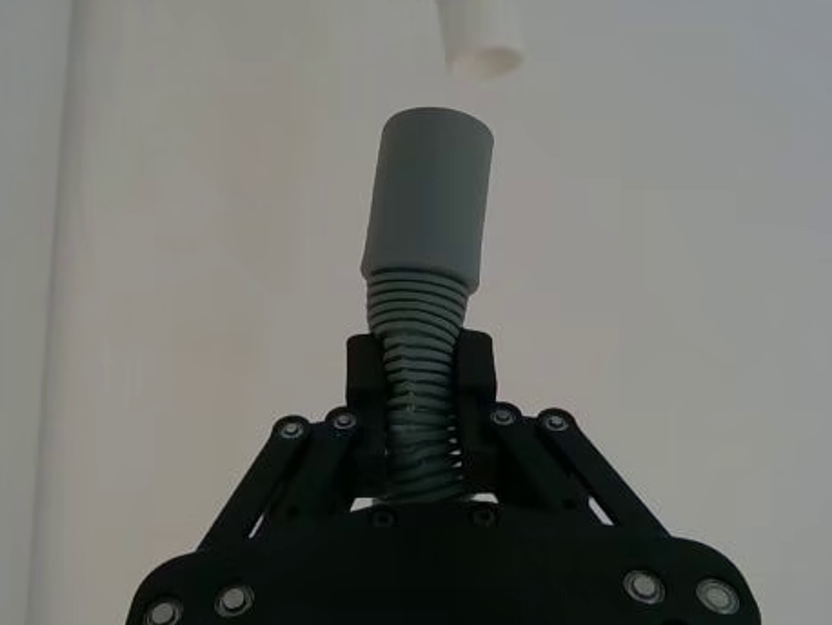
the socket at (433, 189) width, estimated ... 0.026 meters.
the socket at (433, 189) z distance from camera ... 0.163 meters.
